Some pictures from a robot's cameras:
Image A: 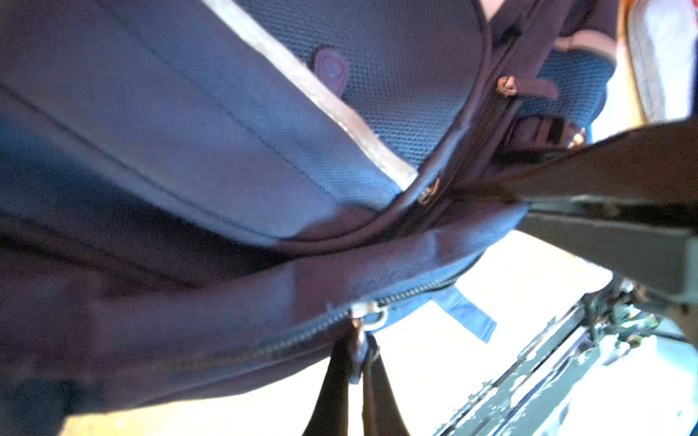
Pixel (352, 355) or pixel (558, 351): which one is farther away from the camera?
pixel (558, 351)
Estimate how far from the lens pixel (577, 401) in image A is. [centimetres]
32.7
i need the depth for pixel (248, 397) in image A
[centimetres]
15.7
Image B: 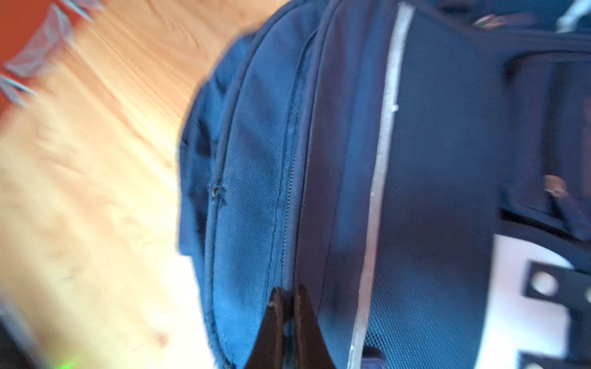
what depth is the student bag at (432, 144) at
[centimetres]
12.8
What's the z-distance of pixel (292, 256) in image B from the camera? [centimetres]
9.5
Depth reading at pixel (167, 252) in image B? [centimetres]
24.0
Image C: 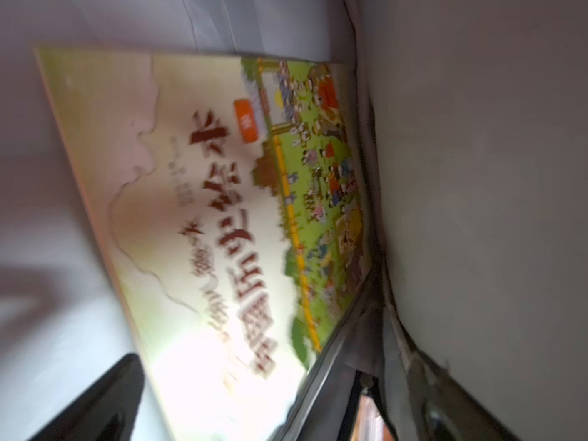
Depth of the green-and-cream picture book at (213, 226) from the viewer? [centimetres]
14.0
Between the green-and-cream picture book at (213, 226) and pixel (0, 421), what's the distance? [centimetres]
9.4
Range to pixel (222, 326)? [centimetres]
14.5
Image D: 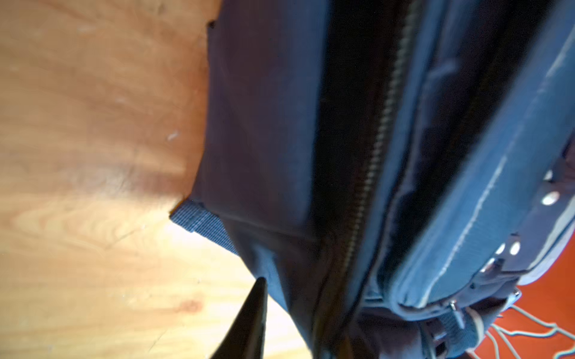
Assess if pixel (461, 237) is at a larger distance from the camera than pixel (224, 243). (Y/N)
N
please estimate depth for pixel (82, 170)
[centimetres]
8.8
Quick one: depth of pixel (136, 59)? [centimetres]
8.1
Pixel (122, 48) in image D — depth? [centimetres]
7.9
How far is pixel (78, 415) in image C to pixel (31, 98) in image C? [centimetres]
8.9
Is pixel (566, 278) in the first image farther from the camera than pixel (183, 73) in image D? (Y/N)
Y
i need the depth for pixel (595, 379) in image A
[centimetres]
34.2
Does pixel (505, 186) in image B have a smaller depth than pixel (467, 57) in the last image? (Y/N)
N
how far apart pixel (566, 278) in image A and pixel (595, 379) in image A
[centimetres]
17.6
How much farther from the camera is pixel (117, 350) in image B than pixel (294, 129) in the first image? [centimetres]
15.4
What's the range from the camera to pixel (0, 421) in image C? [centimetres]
8.3
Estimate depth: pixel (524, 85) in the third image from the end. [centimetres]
15.0
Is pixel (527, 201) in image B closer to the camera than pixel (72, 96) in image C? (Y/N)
N
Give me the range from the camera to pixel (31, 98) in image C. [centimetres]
8.2
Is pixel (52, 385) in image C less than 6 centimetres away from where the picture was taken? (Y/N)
N
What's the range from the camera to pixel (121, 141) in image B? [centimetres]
26.2
